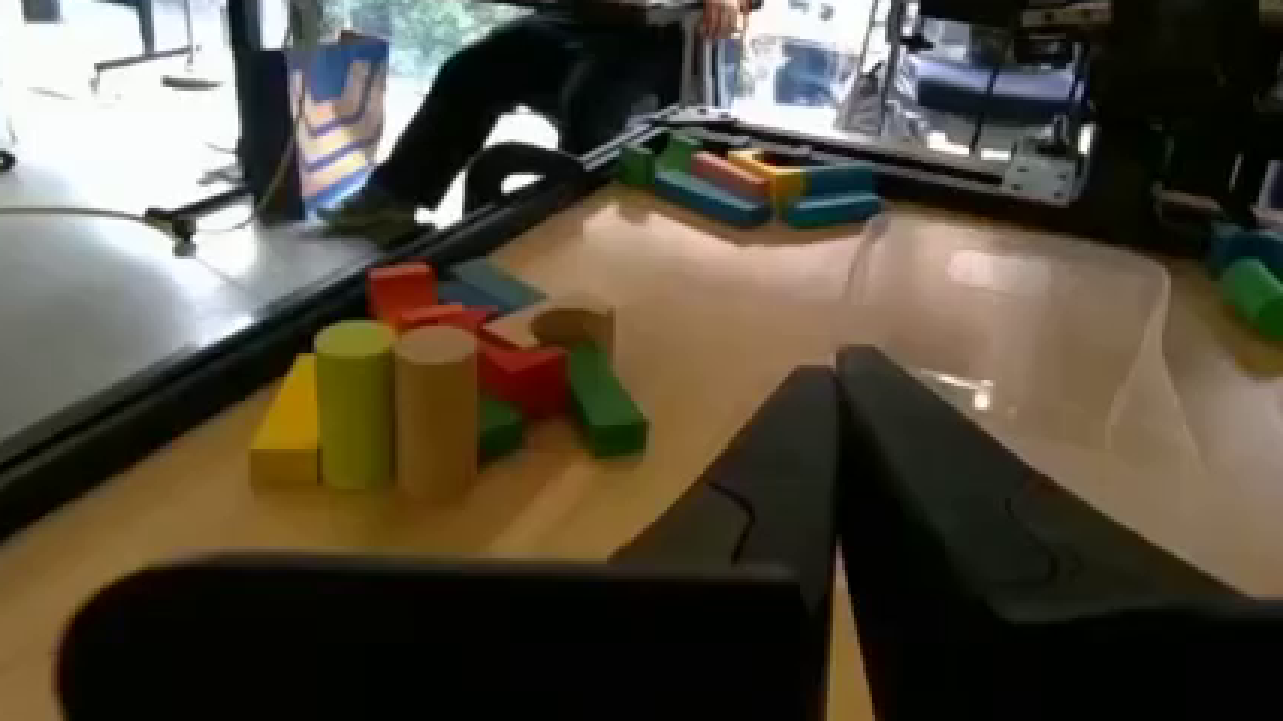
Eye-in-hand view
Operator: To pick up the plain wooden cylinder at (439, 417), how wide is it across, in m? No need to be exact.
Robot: 0.03 m.
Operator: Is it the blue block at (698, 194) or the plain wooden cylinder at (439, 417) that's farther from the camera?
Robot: The blue block.
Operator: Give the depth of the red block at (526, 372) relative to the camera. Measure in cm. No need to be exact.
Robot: 42 cm.
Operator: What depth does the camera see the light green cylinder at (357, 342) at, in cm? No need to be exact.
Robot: 38 cm.
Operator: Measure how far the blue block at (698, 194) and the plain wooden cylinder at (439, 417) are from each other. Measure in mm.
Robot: 352 mm.
